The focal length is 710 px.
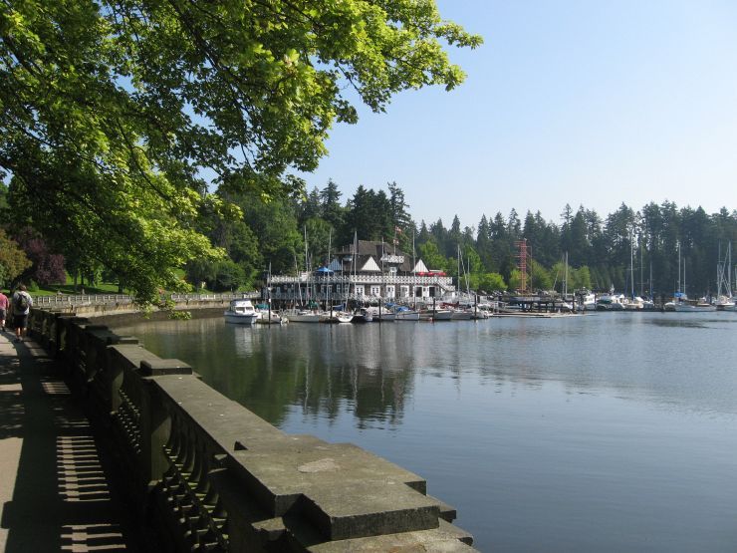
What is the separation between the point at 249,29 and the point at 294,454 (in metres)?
6.66

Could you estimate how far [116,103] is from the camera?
36.9 feet

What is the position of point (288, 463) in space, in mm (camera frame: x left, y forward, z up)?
(411, 3635, -960)

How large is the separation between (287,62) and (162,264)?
8.84 meters

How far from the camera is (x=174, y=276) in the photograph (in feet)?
55.3

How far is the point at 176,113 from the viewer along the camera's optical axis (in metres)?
12.8

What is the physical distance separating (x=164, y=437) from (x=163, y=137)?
7510 millimetres

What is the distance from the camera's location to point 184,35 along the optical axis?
12.2 meters

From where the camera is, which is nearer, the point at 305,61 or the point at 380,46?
the point at 305,61

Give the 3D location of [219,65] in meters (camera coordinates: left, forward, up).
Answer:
(2.06, 9.79, 2.92)

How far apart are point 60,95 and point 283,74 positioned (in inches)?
206

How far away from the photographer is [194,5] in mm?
9383

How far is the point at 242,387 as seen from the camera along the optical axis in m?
31.7

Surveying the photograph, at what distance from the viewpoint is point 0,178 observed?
16.2 m

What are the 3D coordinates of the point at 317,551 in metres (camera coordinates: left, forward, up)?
(0.20, 2.73, -1.06)

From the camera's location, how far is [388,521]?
2.86 metres

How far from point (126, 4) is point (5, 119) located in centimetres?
421

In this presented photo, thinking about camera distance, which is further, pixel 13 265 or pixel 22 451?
pixel 13 265

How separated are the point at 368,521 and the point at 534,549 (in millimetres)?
11017

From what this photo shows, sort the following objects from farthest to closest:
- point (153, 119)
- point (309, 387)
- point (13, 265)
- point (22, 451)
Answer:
point (13, 265) → point (309, 387) → point (153, 119) → point (22, 451)

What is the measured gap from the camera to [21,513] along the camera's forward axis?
6629mm

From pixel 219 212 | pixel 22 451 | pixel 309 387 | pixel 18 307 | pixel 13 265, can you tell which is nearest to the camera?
pixel 22 451
